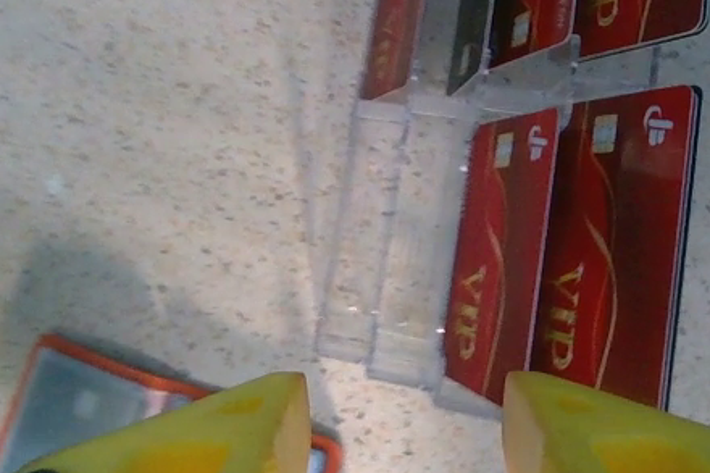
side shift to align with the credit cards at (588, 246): Right: 5 cm
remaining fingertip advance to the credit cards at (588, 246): 8 cm
